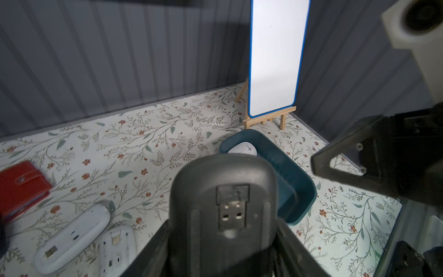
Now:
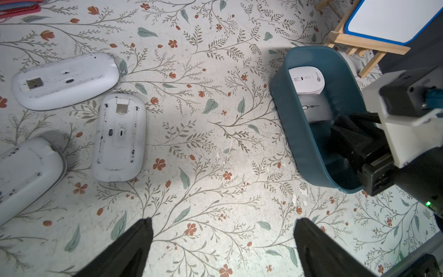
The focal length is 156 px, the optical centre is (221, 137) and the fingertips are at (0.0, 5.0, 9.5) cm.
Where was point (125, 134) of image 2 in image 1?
[121, 259]
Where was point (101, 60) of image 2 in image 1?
[96, 211]
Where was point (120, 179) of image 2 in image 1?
out of view
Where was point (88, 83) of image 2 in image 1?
[89, 233]
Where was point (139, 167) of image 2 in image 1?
out of view
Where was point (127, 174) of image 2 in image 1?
out of view
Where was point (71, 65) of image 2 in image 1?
[76, 225]
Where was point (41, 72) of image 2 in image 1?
[55, 240]
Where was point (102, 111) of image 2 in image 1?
[101, 249]
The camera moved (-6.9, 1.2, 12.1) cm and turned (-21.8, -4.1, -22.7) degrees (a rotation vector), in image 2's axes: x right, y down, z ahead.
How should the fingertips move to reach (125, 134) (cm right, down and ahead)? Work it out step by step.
In image 1: (121, 259)
Lens distortion: small, but non-square pixels can throw off triangulation
Depth ≈ 19.9 cm
Right of the camera = (x - centre x) · depth / focal length = (125 - 221) · 19.9 / 156 = -12.2 cm
Down from the camera = (y - centre y) · depth / focal length = (134 - 137) · 19.9 / 156 = -0.4 cm
Offset = (right, down, depth) - fingertips = (-12.2, -0.4, 19.9) - (0.0, 5.0, 9.5) = (-12.2, -5.4, 10.4) cm
Would the fingertips close on that exact spot? no
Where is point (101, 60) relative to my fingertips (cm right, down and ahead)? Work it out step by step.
In image 1: (96, 211)
Lens distortion: small, but non-square pixels can throw off triangulation
Depth ≈ 20.9 cm
Right of the camera ≈ -16.2 cm
Down from the camera ≈ -9.8 cm
Offset = (right, down, depth) - fingertips = (-16.2, -9.8, 20.9) - (0.0, 5.0, 9.5) = (-16.2, -14.8, 11.4) cm
Would the fingertips close on that exact spot? no
